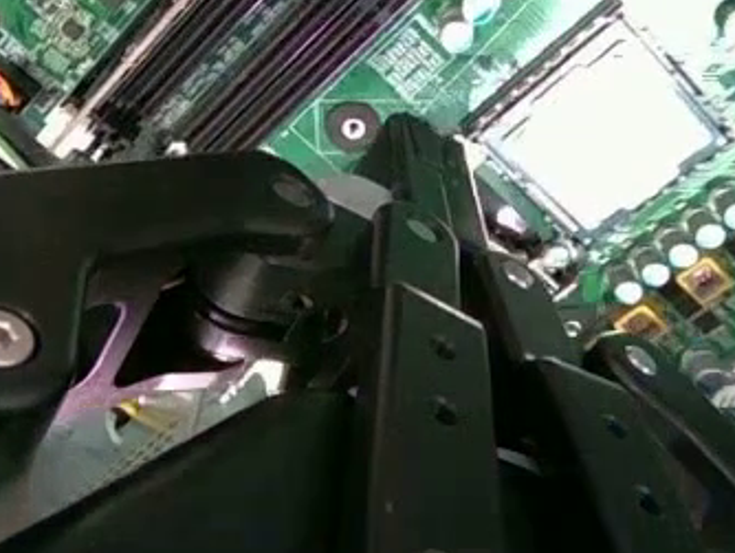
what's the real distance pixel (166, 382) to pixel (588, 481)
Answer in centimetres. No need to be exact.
5
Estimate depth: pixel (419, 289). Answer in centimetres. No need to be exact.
11
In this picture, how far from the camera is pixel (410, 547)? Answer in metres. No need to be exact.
0.07
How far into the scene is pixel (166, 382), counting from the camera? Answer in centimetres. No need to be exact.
11
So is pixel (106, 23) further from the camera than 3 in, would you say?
Yes
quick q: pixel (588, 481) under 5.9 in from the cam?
Yes
